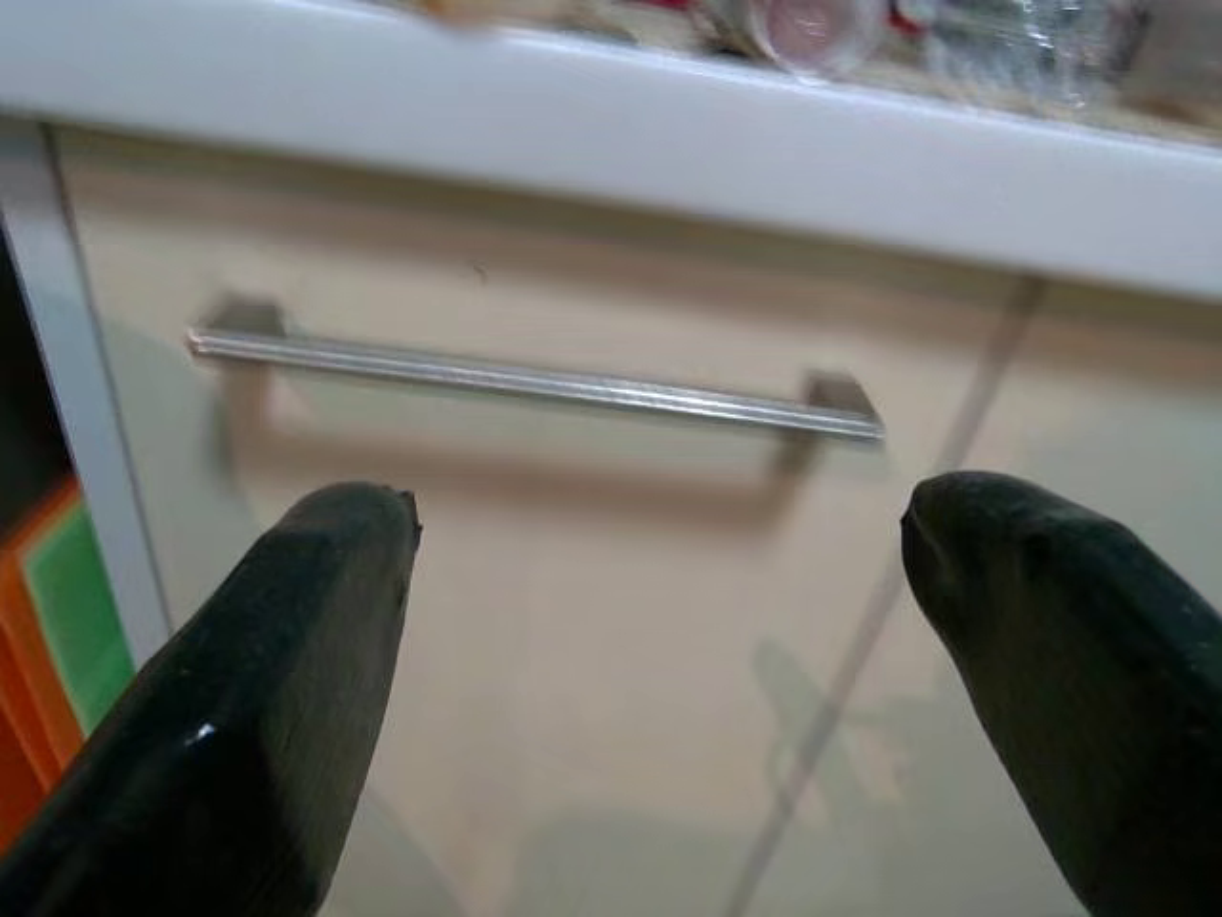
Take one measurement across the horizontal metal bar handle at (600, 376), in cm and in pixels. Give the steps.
Real size ≈ 22.5 cm
Edge pixels: (196, 325), (874, 411)
Size in pixels = sqrt((874 - 196)^2 + (411 - 325)^2) = 683 px
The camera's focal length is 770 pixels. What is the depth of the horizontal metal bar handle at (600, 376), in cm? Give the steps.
Distance = focal length * real size / size in pixels = 770 * 22.5 / 683 = 25.4 cm
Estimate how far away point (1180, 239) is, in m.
0.22
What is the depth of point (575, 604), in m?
0.32
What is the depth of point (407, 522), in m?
0.10
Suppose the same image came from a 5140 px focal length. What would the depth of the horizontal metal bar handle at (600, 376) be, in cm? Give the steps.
Distance = focal length * real size / size in pixels = 5140 * 22.5 / 683 = 169.3 cm
